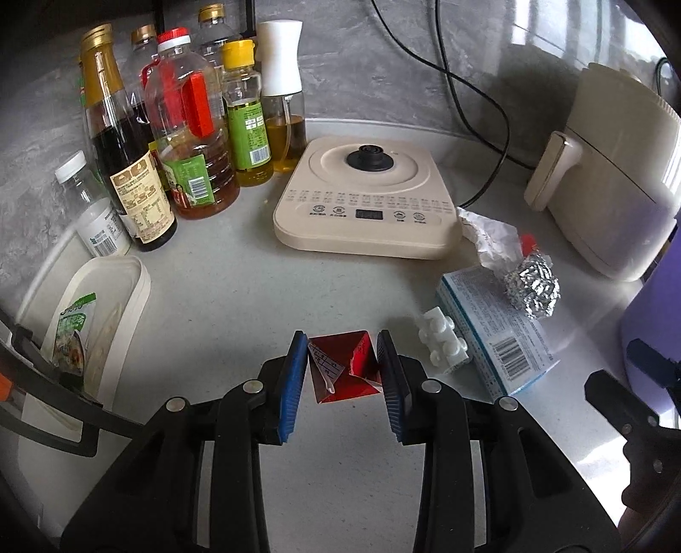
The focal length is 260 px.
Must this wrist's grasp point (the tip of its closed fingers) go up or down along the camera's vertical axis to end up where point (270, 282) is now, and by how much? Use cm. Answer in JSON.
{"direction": "up", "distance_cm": 2.7}

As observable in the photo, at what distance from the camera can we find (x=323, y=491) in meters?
0.110

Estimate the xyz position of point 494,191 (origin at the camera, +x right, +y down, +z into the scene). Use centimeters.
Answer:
(22.1, -11.6, 31.2)

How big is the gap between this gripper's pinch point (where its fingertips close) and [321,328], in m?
0.052

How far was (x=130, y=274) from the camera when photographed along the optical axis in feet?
0.613

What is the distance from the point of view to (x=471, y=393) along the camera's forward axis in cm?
14.6

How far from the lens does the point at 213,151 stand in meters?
0.224

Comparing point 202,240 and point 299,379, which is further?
point 202,240

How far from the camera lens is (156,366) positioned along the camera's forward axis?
0.153 metres

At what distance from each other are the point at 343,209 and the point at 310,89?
22.5 centimetres

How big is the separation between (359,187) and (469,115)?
234mm

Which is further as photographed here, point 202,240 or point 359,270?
point 202,240

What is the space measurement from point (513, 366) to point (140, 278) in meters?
0.298

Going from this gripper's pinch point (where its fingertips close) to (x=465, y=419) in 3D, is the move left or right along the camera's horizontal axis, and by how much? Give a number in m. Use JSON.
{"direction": "right", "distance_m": 0.036}

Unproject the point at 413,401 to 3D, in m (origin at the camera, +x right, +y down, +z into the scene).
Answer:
(0.023, 0.040, 0.072)

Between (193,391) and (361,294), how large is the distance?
14.4 centimetres

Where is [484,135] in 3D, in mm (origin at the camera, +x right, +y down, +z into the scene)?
(225, -214, 320)

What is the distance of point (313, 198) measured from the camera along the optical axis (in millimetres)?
236

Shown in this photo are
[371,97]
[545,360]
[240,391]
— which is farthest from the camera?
[371,97]

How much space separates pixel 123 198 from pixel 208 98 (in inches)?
4.87

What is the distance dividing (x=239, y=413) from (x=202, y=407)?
19mm

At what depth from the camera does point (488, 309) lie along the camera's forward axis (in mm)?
164

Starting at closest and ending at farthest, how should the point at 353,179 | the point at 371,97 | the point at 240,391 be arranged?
the point at 240,391, the point at 353,179, the point at 371,97

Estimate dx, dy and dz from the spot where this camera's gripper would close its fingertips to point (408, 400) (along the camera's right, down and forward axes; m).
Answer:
(0.022, 0.005, -0.058)

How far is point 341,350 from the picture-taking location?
105 millimetres

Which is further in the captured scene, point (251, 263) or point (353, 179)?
point (353, 179)

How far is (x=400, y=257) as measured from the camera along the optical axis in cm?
22.3
